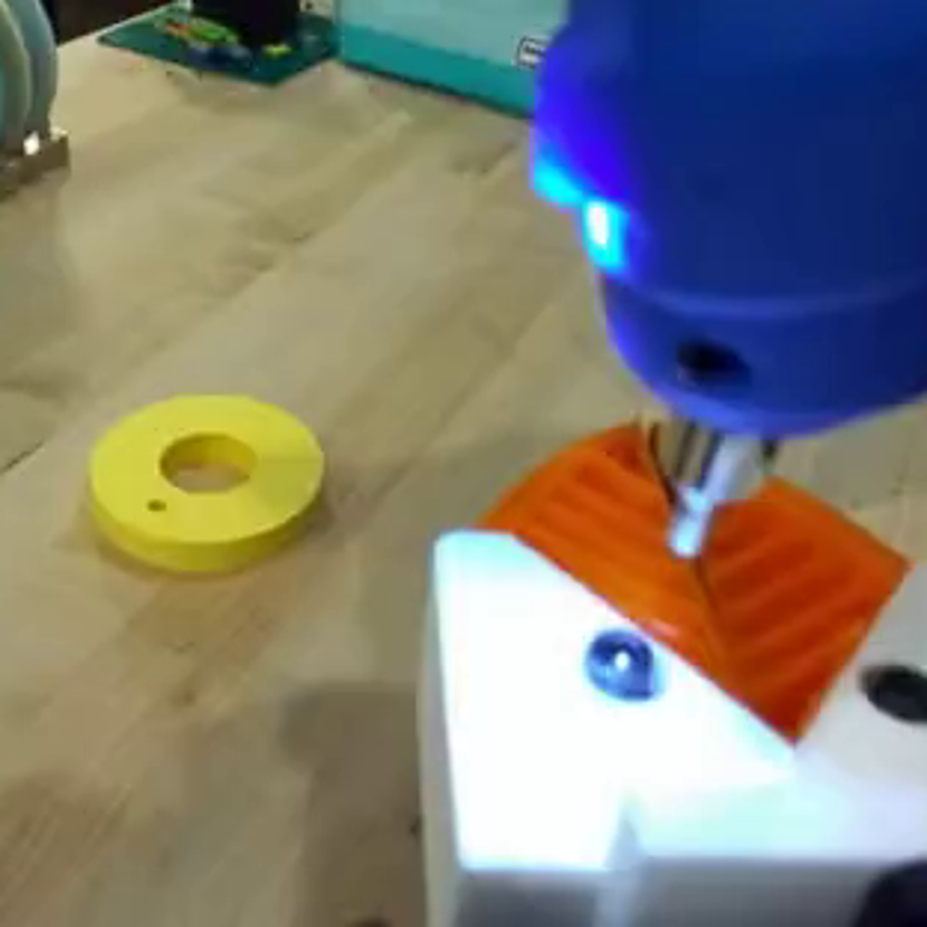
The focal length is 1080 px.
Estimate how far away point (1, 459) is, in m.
0.434
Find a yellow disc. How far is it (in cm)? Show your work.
Pixel: (224, 447)
Opposite edges: (90, 484), (319, 484)
Apparent span = 319 − 90 = 229 px
Actual span ≈ 8.5 cm
Depth = focal length × actual span / apparent span = 1080 × 8.5 / 229 = 40.1 cm
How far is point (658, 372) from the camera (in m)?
0.096
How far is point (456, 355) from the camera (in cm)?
51.8
